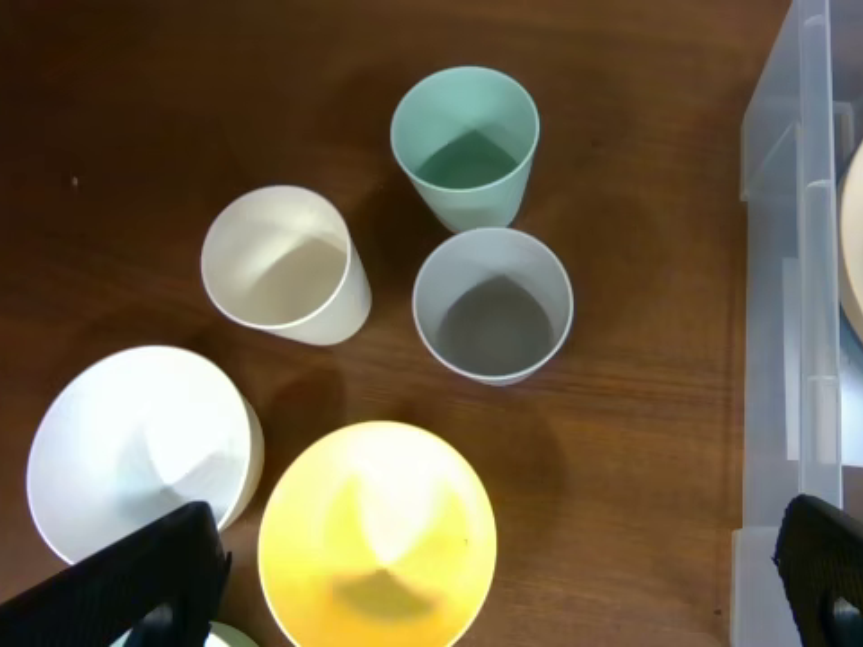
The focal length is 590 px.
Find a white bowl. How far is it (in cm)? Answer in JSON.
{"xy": [148, 441], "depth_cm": 35.4}
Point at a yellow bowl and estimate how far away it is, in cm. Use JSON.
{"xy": [380, 531], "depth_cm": 33.3}
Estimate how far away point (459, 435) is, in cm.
35.0
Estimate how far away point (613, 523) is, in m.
0.333
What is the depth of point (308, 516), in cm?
31.9
